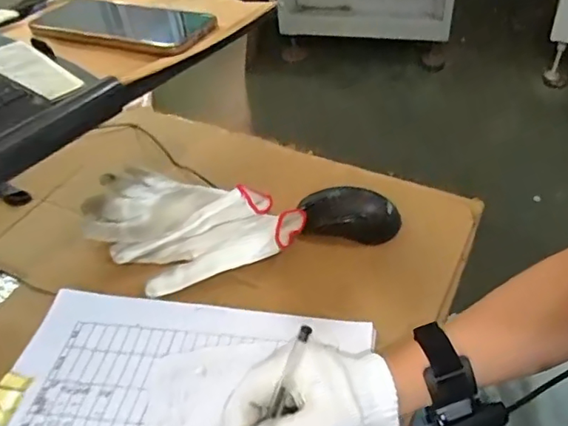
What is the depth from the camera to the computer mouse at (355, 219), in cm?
58.3
